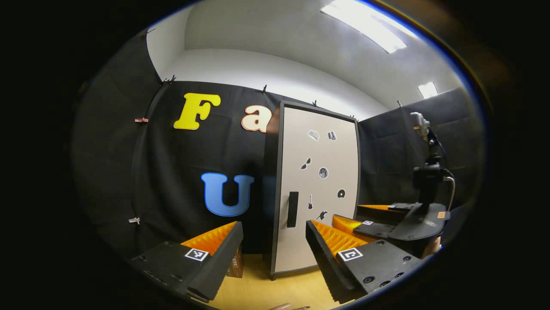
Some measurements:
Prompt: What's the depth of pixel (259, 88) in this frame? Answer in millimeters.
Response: It's roughly 1099 mm from the lens.

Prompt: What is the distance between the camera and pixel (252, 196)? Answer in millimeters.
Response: 832 mm from the camera.

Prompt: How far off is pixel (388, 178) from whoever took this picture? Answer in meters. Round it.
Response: About 0.87 m.

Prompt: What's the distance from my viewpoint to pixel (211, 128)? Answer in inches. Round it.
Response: Approximately 31 in.

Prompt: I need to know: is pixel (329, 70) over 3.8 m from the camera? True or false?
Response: false

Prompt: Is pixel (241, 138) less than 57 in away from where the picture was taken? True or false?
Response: true

